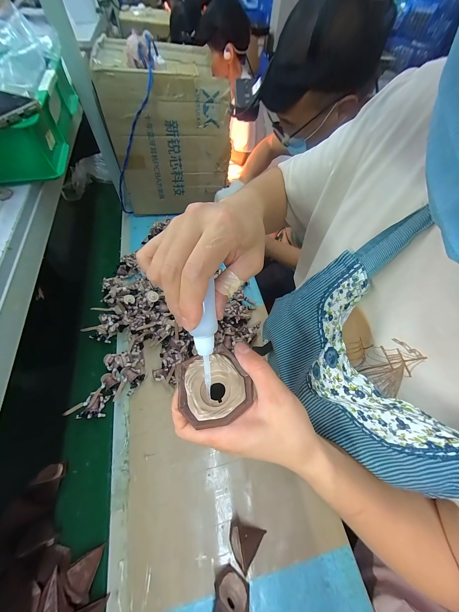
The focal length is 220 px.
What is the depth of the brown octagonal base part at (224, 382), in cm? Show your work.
Edges: (188, 359), (232, 421)
Physical size ≈ 6.7 cm
Size in pixels = sqrt((232 - 188)^2 + (421 - 359)^2) = 76 px
Depth = focal length * physical size / size in pixels = 220 * 6.7 / 76 = 19.4 cm
